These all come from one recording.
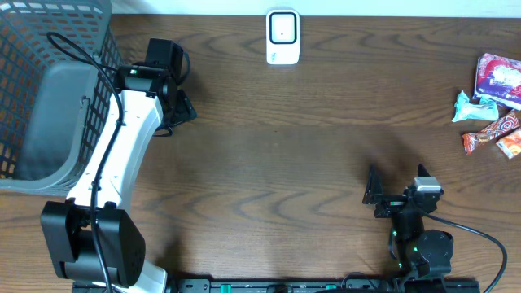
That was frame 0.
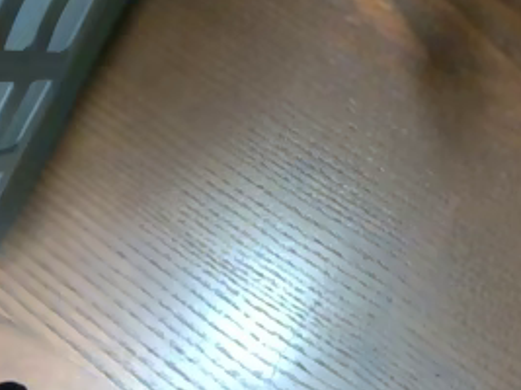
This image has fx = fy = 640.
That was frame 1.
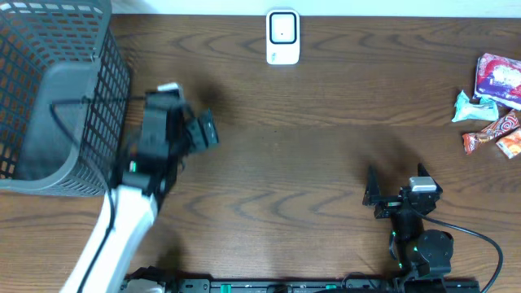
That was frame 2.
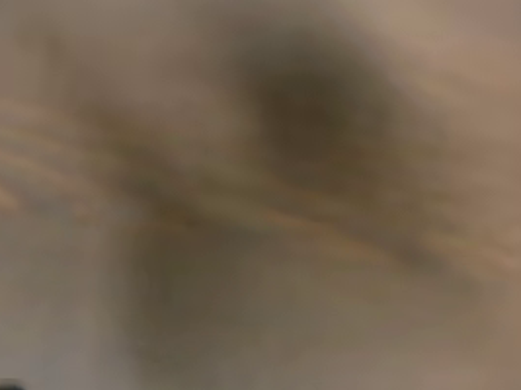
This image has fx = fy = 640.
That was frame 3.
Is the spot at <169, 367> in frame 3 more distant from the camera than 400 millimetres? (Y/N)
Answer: N.
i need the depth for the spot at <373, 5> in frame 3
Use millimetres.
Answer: 324 millimetres or so.
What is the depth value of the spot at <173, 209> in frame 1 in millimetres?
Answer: That's 257 millimetres.
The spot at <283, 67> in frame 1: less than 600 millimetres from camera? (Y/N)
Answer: Y.
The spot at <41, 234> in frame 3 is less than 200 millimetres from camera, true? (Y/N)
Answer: N.
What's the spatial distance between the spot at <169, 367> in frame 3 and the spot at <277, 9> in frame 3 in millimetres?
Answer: Roughly 178 millimetres in a straight line.
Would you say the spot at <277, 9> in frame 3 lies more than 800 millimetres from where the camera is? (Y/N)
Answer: N.
